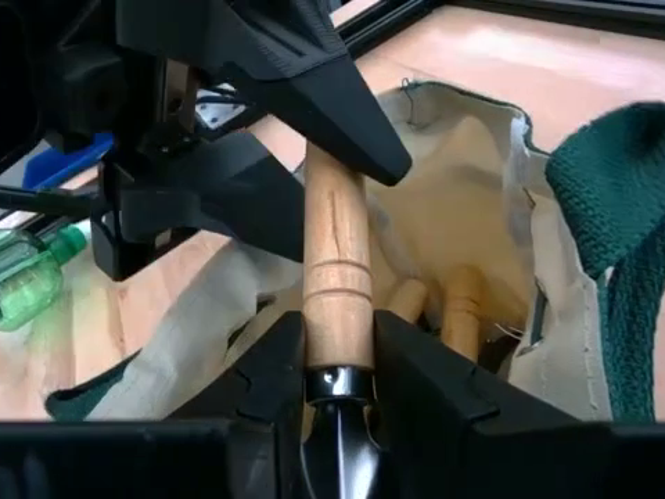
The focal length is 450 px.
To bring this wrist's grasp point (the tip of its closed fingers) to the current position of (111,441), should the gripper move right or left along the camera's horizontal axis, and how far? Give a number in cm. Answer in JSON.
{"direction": "left", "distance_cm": 1.8}

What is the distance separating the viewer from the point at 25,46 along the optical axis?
0.385ft

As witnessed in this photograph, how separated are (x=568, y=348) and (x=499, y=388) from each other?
0.129ft

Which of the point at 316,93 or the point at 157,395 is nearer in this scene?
the point at 316,93

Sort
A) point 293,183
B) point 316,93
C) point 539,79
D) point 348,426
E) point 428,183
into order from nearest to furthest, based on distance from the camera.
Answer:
point 348,426
point 316,93
point 293,183
point 428,183
point 539,79

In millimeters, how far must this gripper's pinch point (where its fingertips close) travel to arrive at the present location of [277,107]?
56

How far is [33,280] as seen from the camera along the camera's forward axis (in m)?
0.390

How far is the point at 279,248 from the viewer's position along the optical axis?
0.142 meters

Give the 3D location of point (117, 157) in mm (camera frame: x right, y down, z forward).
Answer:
(-75, -32, 150)

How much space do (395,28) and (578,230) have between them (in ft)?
1.738

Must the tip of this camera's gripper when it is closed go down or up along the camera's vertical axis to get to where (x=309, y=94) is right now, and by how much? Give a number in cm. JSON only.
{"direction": "up", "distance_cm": 5.6}

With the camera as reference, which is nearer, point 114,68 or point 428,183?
point 114,68

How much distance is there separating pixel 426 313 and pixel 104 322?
286mm

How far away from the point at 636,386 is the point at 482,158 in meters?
0.098

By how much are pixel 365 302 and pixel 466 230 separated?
0.113 meters

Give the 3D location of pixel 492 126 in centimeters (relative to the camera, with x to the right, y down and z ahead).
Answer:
(5.3, -4.1, 15.5)

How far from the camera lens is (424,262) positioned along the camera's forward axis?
0.223m

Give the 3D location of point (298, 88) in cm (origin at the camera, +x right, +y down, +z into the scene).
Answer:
(-0.8, -3.8, 10.5)

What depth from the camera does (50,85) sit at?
122 millimetres

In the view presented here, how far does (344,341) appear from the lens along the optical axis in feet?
0.313

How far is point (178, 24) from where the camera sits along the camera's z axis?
0.341ft

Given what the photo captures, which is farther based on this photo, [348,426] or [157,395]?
[157,395]

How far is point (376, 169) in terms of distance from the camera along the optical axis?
0.111 m

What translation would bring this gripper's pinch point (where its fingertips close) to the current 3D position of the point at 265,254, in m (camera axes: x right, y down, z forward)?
(-0.026, -0.018, 0.056)

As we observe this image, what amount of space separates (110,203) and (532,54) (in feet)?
1.353

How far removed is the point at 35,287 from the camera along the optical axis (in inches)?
15.41

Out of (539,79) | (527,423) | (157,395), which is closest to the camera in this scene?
(527,423)
